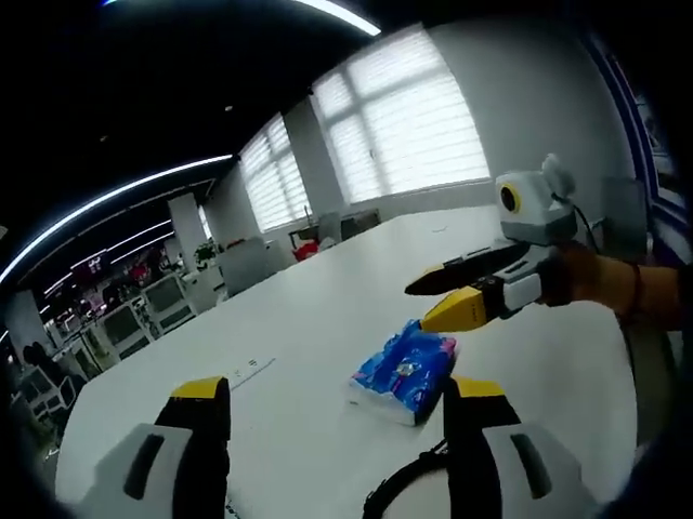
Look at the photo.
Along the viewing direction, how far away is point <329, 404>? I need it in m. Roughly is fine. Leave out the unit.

0.3

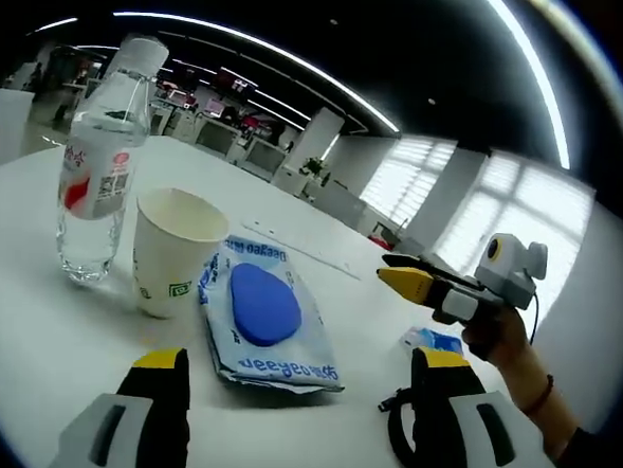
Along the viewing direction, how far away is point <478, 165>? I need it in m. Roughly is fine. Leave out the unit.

2.4

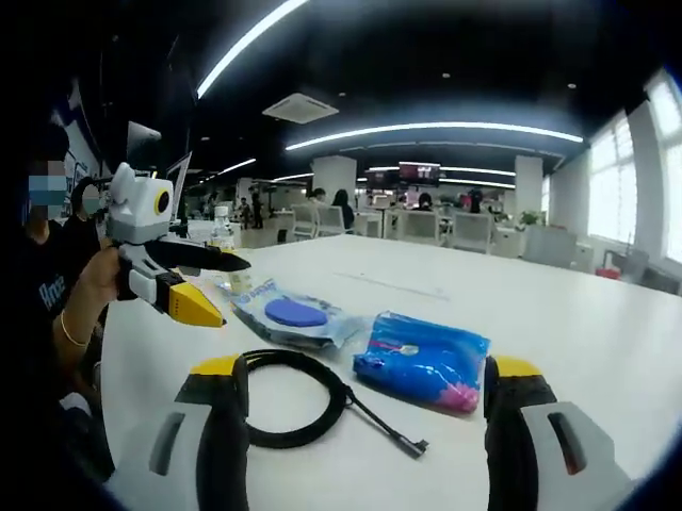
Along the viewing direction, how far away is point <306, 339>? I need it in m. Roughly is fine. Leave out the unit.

0.3

